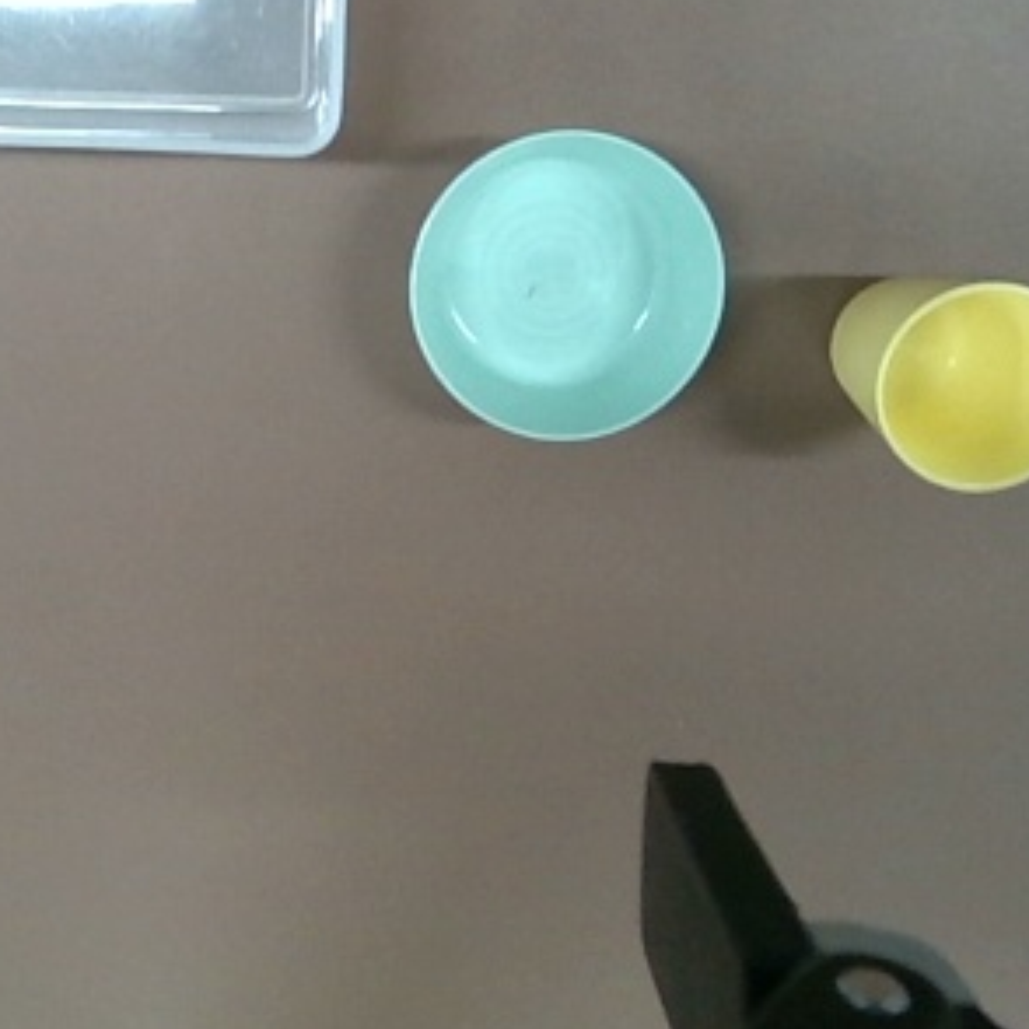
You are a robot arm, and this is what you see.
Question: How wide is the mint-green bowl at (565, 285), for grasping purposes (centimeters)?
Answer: 12 centimeters

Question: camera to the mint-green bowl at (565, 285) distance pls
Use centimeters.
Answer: 56 centimeters

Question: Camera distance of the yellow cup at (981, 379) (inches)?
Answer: 21 inches

